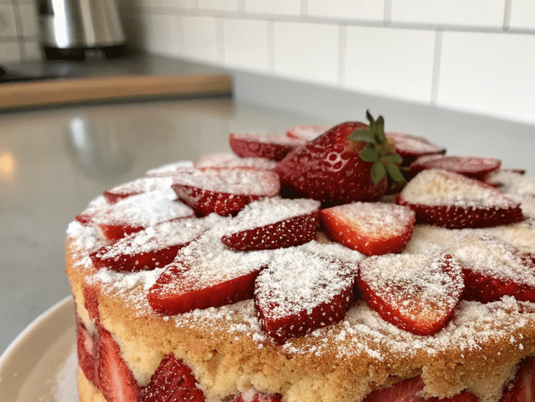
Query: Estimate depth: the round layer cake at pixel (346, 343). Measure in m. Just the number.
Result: 0.319
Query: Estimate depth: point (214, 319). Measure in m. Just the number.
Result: 0.330
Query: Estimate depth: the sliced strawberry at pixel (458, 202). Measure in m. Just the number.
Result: 0.396
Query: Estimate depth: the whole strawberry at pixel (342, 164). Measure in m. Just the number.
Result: 0.395
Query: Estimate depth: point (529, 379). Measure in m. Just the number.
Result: 0.332
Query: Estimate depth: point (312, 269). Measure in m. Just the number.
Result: 0.342
